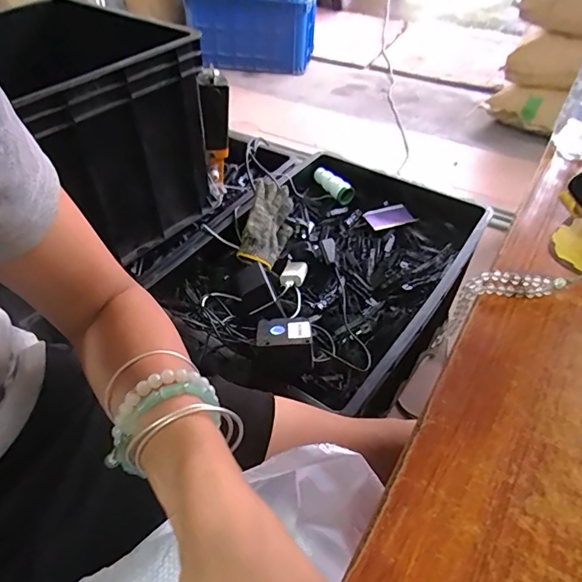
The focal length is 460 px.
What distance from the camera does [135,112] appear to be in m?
0.69

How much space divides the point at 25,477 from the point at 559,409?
1.258 feet

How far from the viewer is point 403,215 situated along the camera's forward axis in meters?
0.99

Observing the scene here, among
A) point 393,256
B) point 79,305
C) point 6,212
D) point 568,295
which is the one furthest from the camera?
point 393,256

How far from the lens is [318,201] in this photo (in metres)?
1.03

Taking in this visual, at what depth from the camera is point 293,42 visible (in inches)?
84.16

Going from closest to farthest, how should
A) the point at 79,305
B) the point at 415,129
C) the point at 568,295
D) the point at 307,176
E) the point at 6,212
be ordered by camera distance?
the point at 6,212, the point at 79,305, the point at 568,295, the point at 307,176, the point at 415,129

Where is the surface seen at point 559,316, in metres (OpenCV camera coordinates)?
(0.195, 0.019, 0.350)

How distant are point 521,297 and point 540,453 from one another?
0.423 feet

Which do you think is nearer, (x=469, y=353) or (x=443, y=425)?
(x=443, y=425)

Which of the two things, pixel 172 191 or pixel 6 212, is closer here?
pixel 6 212

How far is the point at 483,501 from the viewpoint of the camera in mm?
249

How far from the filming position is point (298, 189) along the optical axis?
1.03 metres

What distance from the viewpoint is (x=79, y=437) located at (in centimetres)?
36.3

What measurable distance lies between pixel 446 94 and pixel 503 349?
2005 millimetres

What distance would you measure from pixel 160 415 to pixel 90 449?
174 millimetres

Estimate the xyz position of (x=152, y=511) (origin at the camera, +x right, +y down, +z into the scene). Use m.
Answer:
(-0.110, 0.175, 0.352)

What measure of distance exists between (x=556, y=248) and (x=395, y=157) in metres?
1.44

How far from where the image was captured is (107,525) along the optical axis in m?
0.34

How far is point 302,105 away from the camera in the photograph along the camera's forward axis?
6.571 feet

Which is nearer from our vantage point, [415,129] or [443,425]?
[443,425]

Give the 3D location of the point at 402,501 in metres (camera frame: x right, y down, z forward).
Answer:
(0.060, 0.113, 0.247)

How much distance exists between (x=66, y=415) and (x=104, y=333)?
124 millimetres
